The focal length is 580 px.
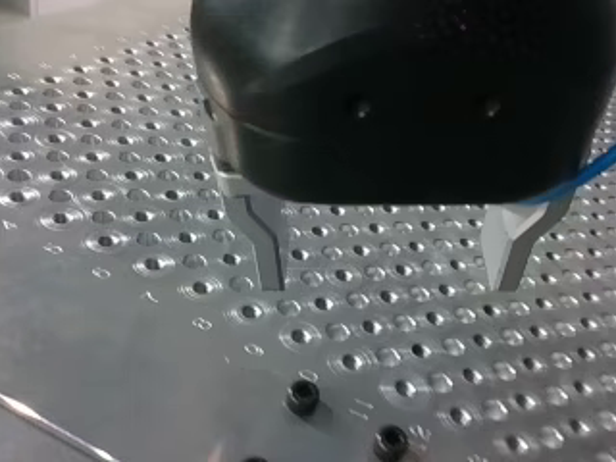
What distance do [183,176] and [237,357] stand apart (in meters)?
0.103

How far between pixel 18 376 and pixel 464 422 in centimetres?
13.6

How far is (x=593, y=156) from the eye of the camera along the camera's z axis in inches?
15.17

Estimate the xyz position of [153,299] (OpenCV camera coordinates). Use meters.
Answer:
(-0.053, 0.023, 0.203)

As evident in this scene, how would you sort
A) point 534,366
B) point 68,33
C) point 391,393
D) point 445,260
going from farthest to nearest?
point 68,33 > point 445,260 > point 534,366 > point 391,393

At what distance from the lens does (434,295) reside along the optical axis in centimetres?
23.6

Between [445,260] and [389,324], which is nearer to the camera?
[389,324]

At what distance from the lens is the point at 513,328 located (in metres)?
0.230

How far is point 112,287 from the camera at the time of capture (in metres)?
0.203

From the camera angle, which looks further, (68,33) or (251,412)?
(68,33)

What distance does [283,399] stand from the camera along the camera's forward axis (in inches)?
7.13

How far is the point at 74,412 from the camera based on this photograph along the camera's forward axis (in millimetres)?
164

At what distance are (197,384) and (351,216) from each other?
0.116 m

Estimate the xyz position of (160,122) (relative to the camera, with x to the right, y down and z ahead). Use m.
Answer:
(-0.072, -0.054, 0.296)

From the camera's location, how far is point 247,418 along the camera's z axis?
17.3 centimetres

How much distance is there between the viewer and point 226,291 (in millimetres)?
213

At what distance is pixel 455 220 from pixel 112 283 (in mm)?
162

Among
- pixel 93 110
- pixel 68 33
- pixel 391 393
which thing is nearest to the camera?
pixel 391 393

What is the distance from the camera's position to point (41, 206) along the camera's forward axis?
8.97 inches

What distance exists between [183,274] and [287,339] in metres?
0.046

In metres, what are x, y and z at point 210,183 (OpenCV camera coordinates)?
(-0.043, -0.021, 0.264)

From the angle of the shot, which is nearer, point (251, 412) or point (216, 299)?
point (251, 412)

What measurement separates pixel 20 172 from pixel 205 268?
87mm
